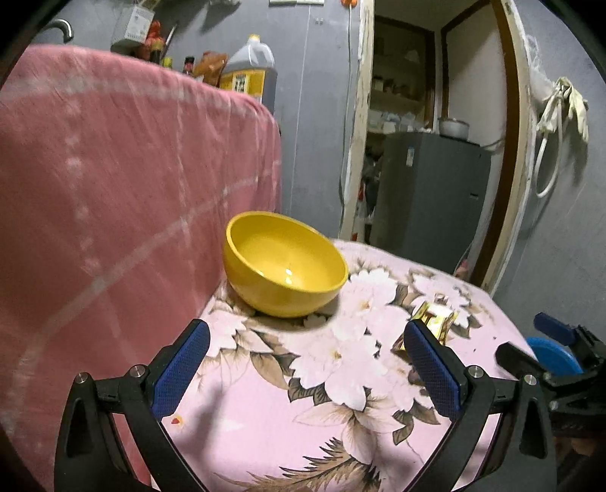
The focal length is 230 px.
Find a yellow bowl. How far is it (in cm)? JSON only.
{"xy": [283, 267], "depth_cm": 30.7}
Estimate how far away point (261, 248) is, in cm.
29.7
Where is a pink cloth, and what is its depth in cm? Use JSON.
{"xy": [129, 163], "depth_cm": 10.0}
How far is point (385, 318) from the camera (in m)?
0.26
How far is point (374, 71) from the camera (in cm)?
143.6
